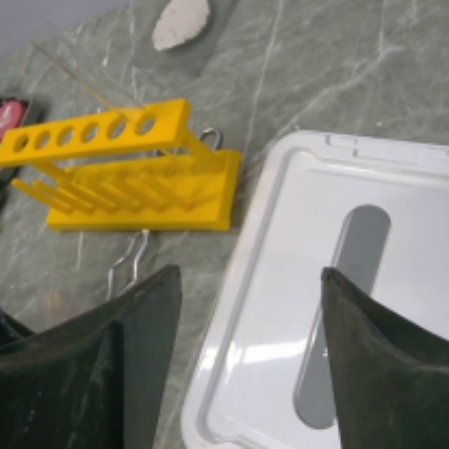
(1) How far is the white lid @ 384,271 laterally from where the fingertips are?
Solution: Maybe 9.5 cm to the right.
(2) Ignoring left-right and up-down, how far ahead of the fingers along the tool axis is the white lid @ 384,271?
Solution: Still 8.5 cm.
